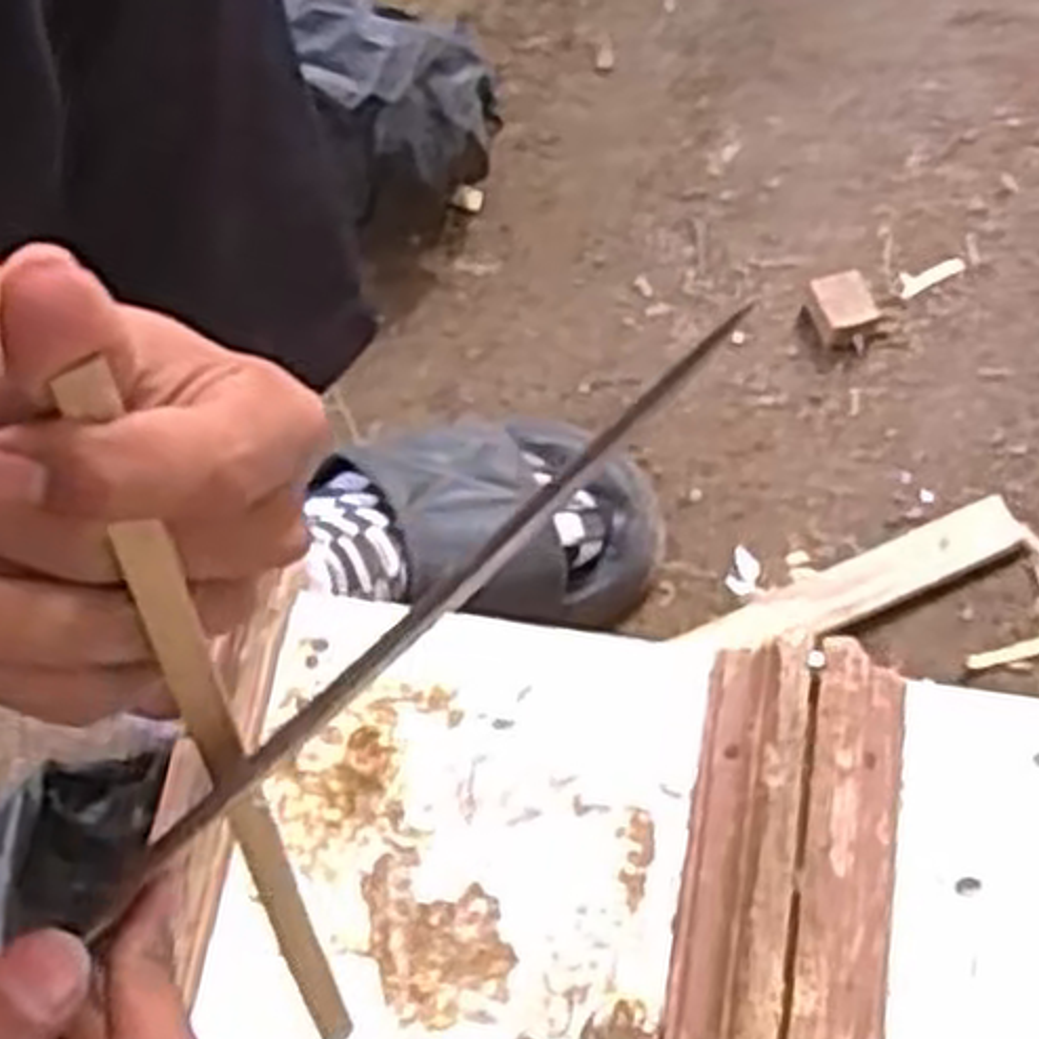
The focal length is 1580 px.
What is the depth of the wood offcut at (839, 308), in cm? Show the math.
Edges: (811, 317), (872, 291)
Real span ≈ 3.7 cm
Apparent span = √((872 - 811)² + (317 - 291)²) = 66 px
Depth = focal length × real span / apparent span = 1580 × 3.7 / 66 = 88.6 cm
